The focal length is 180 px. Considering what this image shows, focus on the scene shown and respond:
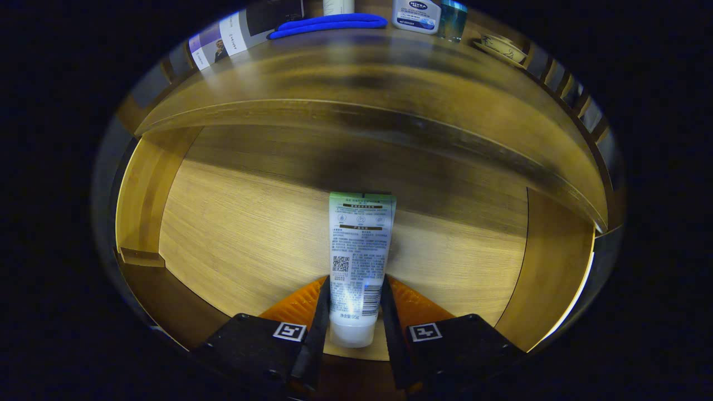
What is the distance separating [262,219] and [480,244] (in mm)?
196

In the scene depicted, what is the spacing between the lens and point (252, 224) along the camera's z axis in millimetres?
145

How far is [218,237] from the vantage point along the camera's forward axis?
0.147 m

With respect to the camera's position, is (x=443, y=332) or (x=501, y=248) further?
(x=501, y=248)

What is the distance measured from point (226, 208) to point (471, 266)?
24.1 centimetres

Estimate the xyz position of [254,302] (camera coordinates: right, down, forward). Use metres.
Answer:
(-0.109, 0.110, 0.138)

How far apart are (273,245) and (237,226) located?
45 millimetres

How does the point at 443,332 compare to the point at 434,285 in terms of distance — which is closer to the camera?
the point at 443,332

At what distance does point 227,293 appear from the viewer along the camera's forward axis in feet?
0.452

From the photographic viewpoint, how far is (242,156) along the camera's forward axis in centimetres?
14.4

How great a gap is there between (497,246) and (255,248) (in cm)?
22.6

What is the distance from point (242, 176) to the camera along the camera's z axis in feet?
0.474

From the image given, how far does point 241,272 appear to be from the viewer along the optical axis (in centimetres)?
14.2

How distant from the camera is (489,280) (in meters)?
0.132

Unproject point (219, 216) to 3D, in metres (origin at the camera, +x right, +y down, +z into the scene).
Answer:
(-0.147, 0.011, 0.147)

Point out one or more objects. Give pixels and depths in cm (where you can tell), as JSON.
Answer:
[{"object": "wooden countertop", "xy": [367, 78]}, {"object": "small dish", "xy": [504, 47]}, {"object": "booklet", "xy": [223, 39]}, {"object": "white labelled bottle", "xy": [416, 15]}, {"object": "open drawer", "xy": [234, 234], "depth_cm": 14.6}, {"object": "teal bottle", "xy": [452, 19]}]

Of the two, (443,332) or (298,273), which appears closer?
(443,332)

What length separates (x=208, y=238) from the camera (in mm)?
148
